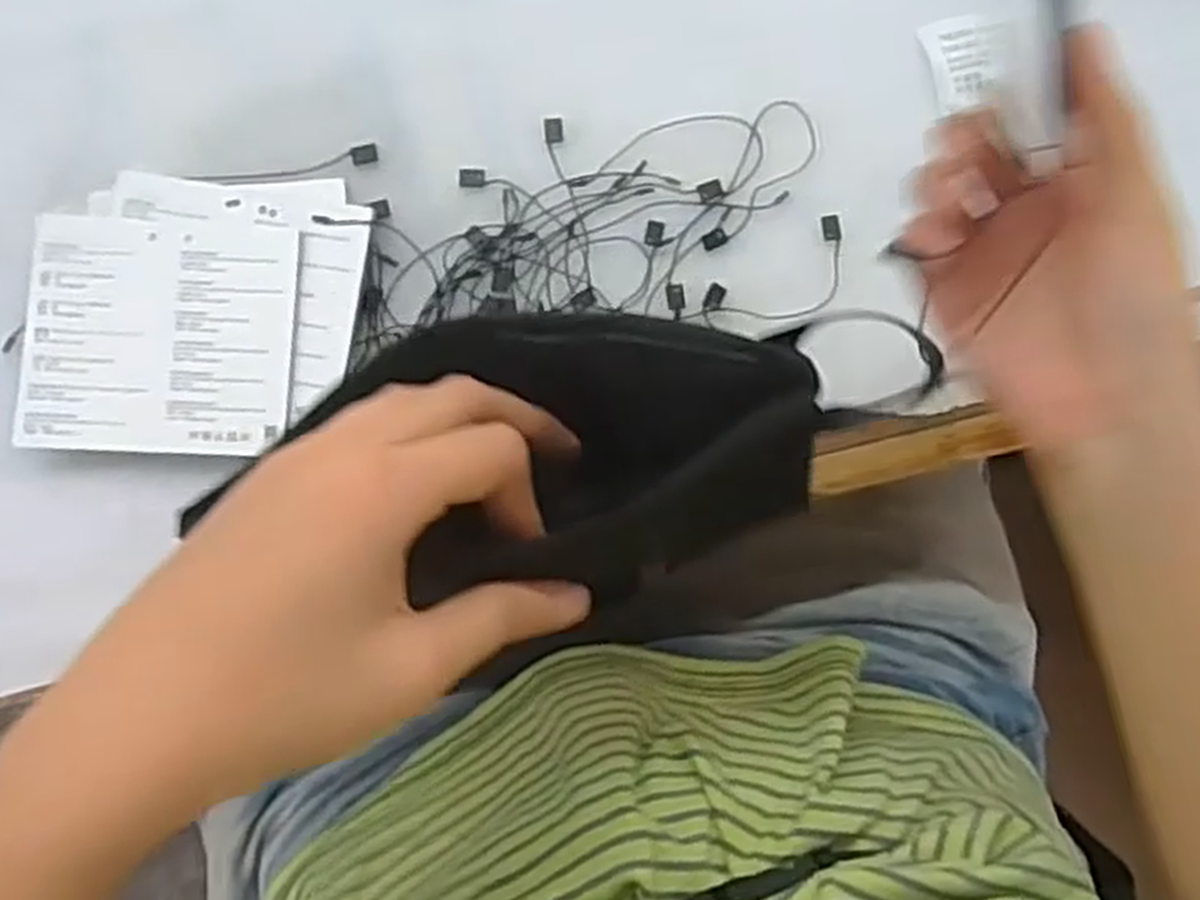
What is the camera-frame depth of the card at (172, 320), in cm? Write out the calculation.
Opposite edges: (23, 334), (294, 334)
Actual size parallel to the image plane ≈ 10.5 cm
Size in the image = 294 - 23 = 271 px
Focal length ≈ 1060 px
Distance from the camera = focal length · actual size / size in the image = 1060 · 10.5 / 271 = 41.1 cm
